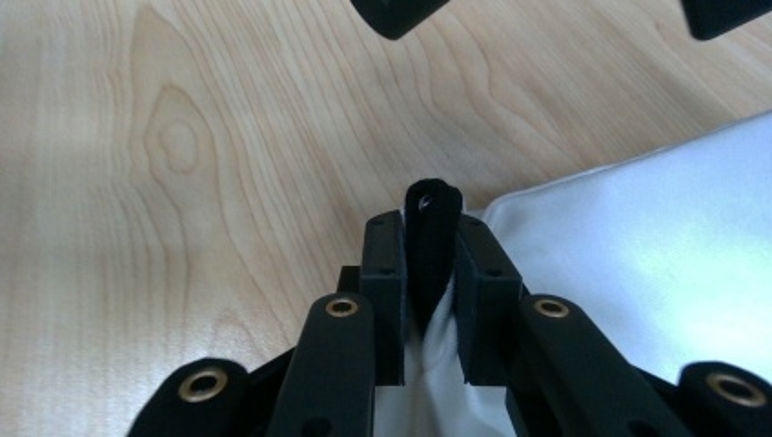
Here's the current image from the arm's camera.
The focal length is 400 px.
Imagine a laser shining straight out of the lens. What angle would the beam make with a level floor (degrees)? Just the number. 58
